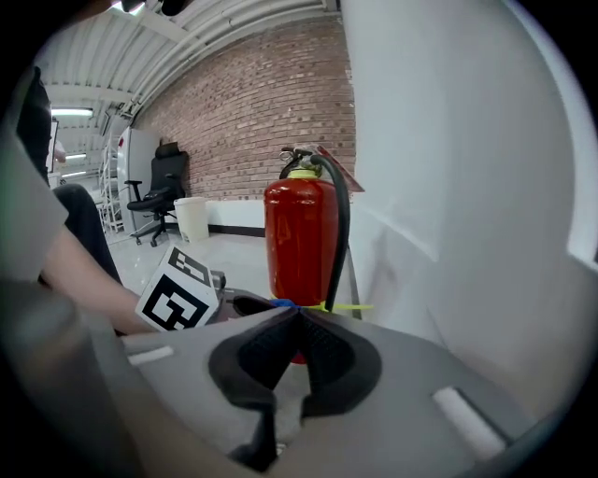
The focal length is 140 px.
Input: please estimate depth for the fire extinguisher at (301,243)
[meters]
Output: It's roughly 0.195 m from the lens.
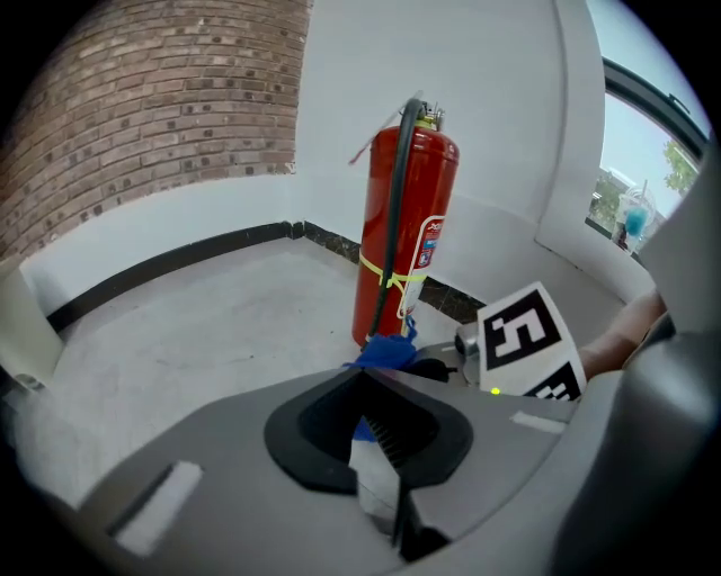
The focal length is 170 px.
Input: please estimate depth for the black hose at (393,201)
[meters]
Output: It's roughly 0.172 m from the lens.
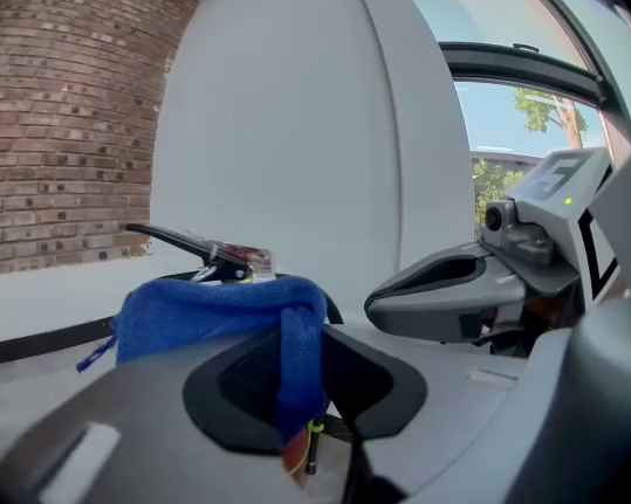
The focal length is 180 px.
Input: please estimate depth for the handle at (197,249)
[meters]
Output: It's roughly 0.112 m from the lens.
